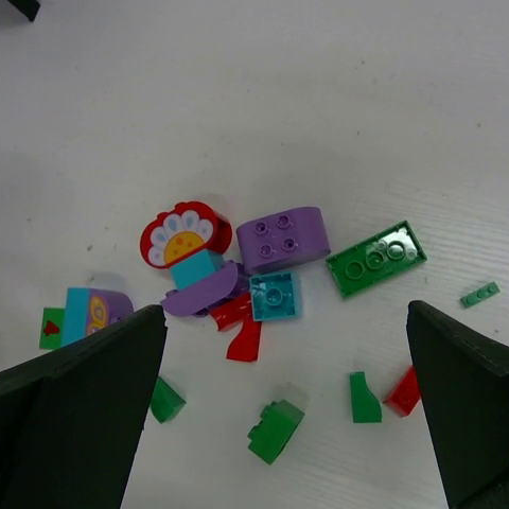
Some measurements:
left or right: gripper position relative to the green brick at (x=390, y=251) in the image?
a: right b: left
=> b: left
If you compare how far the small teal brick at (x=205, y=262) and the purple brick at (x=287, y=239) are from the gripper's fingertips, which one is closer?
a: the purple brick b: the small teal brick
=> a: the purple brick
